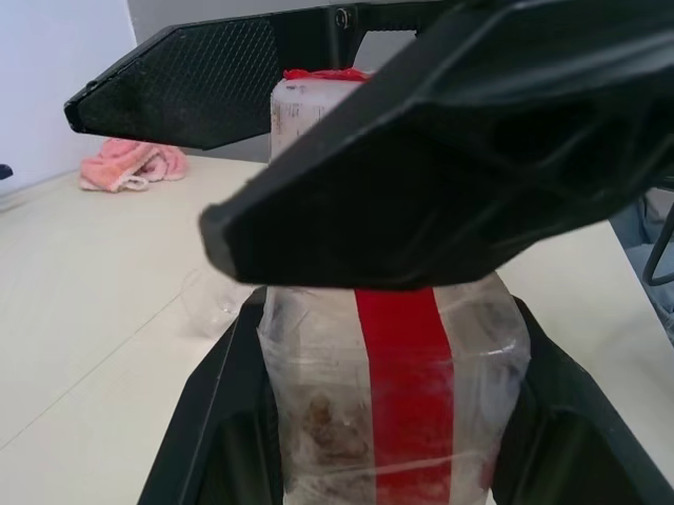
The red strip at (405, 389) sits 58 millimetres from the camera.
Pixel (146, 63) sits 87 millimetres from the camera.
Pixel (264, 377) has a depth from the camera of 62 millimetres.
